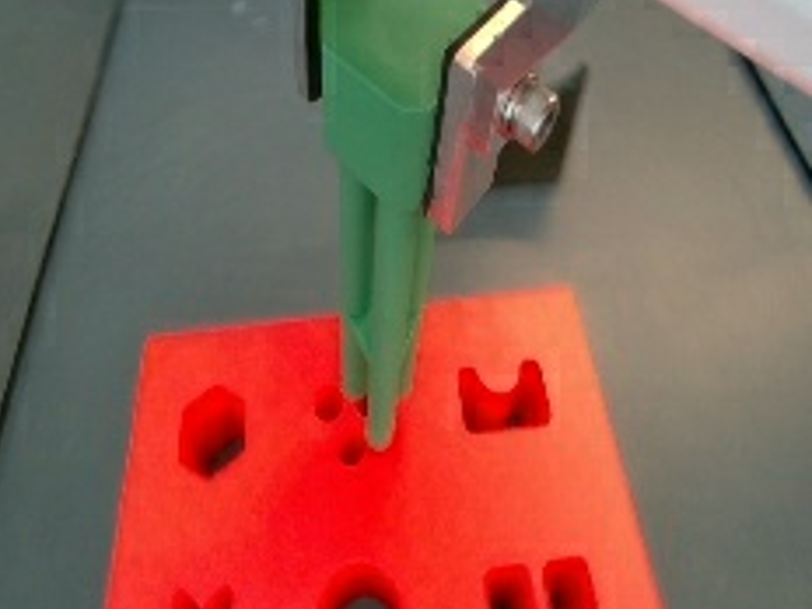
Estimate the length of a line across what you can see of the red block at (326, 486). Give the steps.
Real size: about 22.7 cm
Opposite edges: (124, 486), (628, 486)
Apparent size = 628 - 124 = 504 px
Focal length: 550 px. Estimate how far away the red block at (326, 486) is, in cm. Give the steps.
Distance from the camera = focal length * real size / apparent size = 550 * 22.7 / 504 = 24.8 cm
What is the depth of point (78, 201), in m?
0.406
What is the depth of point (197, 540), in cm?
23.9
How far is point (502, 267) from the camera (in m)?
0.355
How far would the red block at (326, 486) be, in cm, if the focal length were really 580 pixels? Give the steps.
Distance from the camera = focal length * real size / apparent size = 580 * 22.7 / 504 = 26.1 cm
